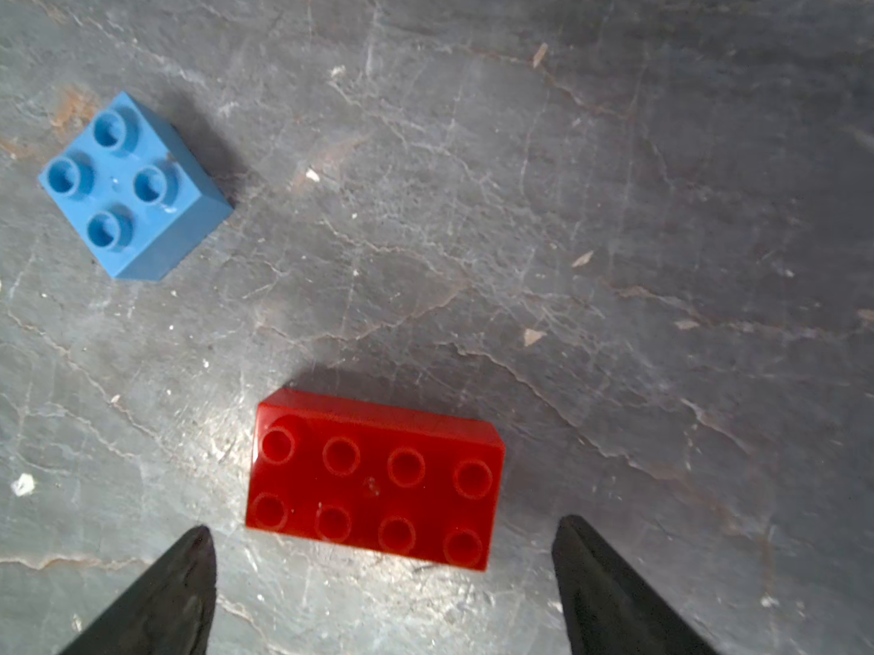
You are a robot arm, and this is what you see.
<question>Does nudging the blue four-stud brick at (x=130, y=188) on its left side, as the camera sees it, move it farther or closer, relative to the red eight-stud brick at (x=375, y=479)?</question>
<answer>closer</answer>
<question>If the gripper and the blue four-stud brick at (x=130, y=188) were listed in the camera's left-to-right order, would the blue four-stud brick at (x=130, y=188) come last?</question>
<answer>no</answer>
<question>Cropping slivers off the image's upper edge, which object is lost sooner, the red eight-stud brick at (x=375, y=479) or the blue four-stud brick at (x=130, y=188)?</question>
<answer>the blue four-stud brick</answer>
